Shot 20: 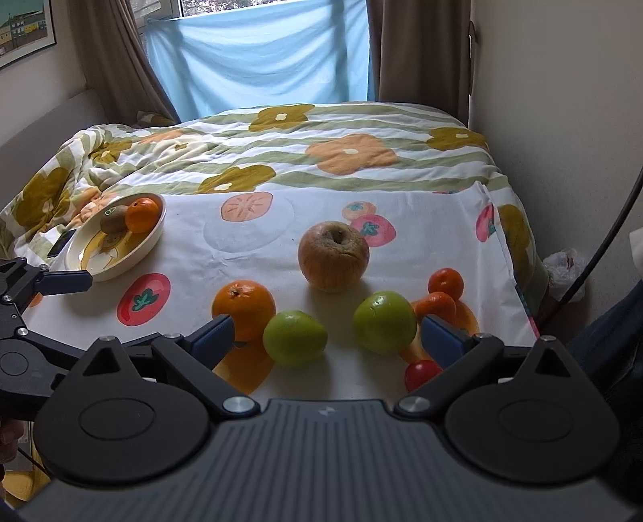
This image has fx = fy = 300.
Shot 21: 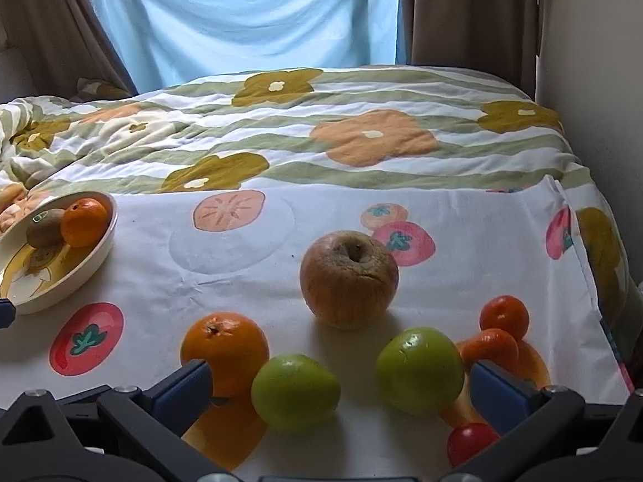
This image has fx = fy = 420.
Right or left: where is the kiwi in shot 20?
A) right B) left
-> B
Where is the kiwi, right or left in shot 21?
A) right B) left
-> B
